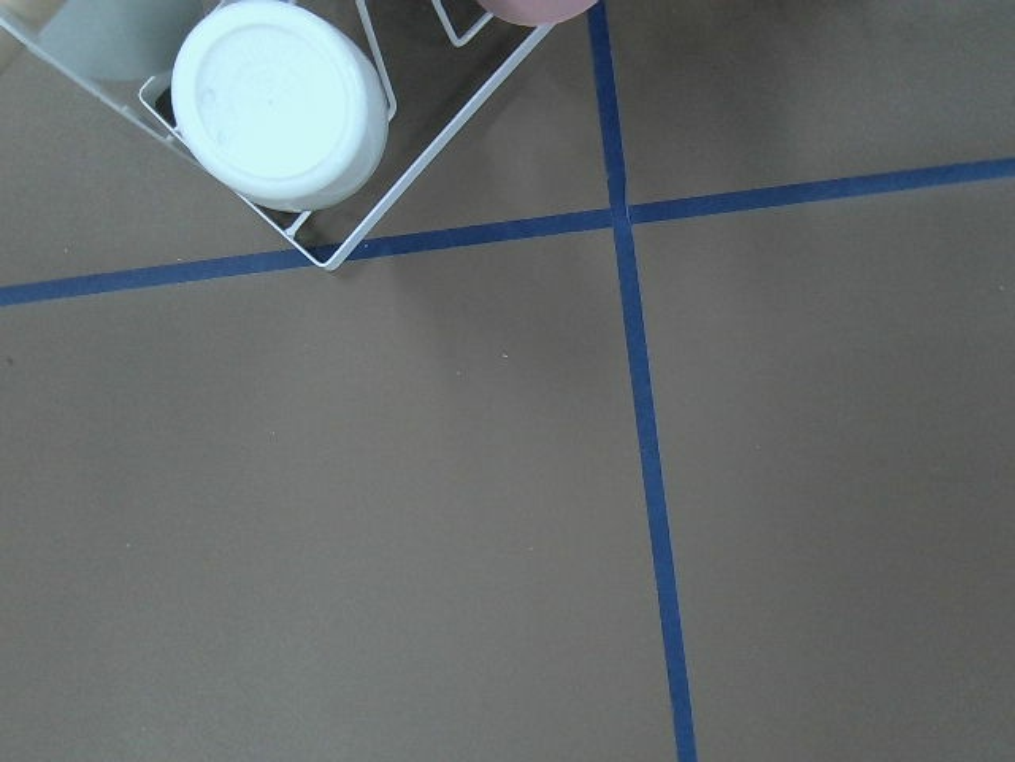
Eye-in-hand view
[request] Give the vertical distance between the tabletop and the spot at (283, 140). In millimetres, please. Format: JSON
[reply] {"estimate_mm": 155}
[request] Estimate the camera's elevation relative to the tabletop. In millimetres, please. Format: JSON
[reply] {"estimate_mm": 376}
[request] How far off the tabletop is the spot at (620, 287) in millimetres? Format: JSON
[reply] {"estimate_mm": 0}
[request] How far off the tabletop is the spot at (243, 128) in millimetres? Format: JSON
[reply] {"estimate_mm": 158}
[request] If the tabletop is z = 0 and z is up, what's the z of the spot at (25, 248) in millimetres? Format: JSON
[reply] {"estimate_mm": 0}
